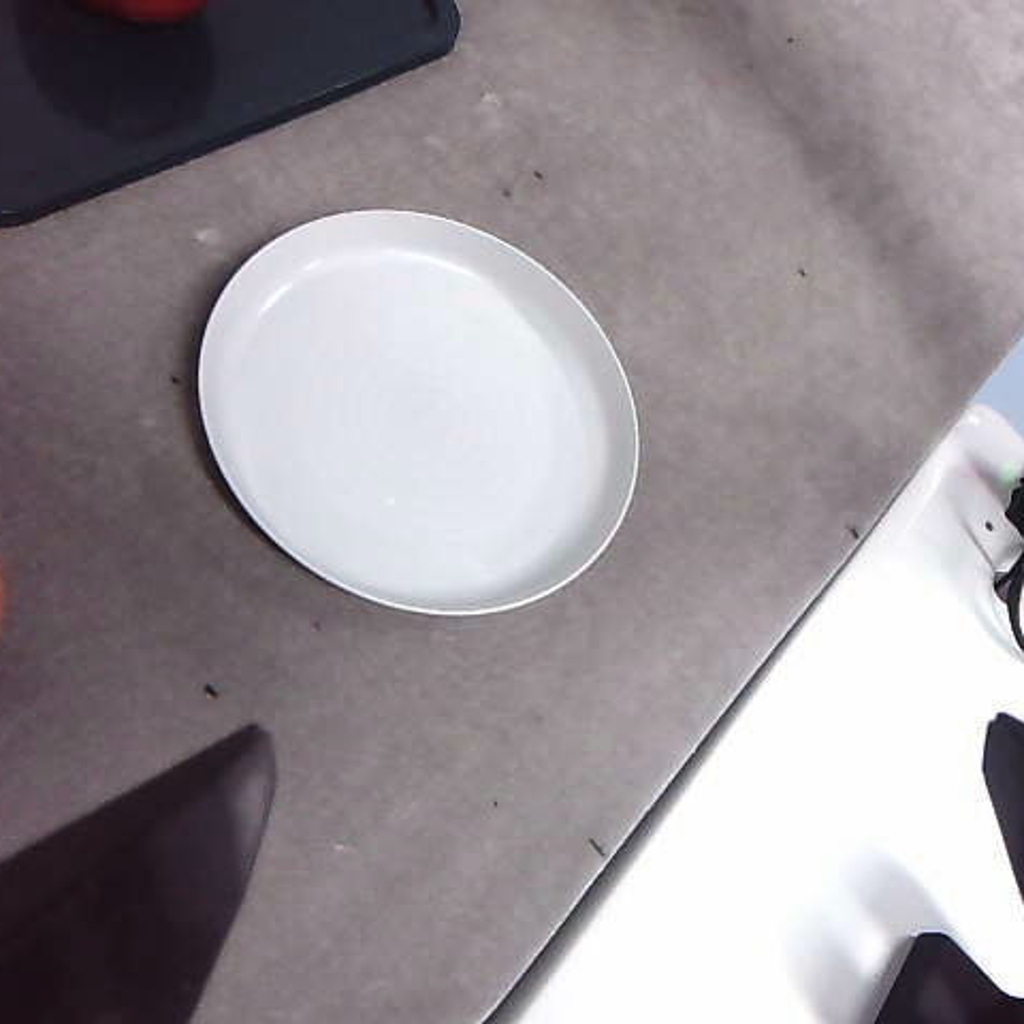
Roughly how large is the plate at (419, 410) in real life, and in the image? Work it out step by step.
Real span ≈ 18.7 cm
Edge pixels: (228, 286), (608, 539)
Span in pixels = √((608 - 228)² + (539 - 286)²) = 457 px
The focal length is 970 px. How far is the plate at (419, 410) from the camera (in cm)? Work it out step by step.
Depth = focal length · real span / span in pixels = 970 · 18.7 / 457 = 39.7 cm
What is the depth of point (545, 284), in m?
0.46
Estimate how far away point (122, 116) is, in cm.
40.4
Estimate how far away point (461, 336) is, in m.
0.44
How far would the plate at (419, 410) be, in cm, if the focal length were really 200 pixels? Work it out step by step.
Depth = focal length · real span / span in pixels = 200 · 18.7 / 457 = 8.2 cm
